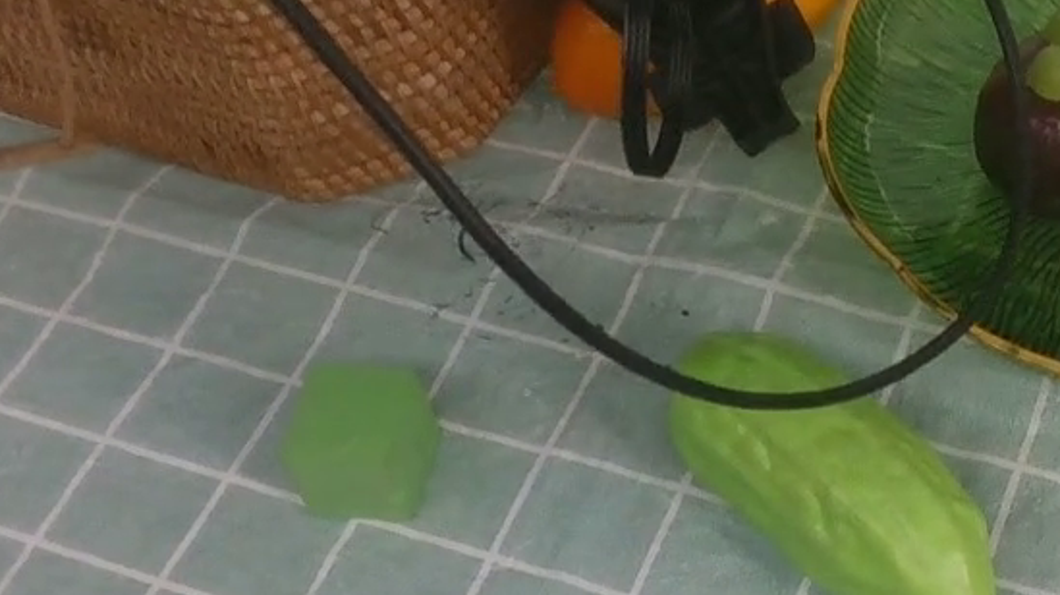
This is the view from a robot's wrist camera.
To set a block down between the bitter gourd and the green cube seen at (x=363, y=433) in the image, which side of the bitter gourd should it go on, left or right?
=> left
Suppose the green cube seen at (x=363, y=433) and the bitter gourd swapped positions. From the camera's view, which side of the green cube seen at (x=363, y=433) would the bitter gourd sit on, right or left?
=> left
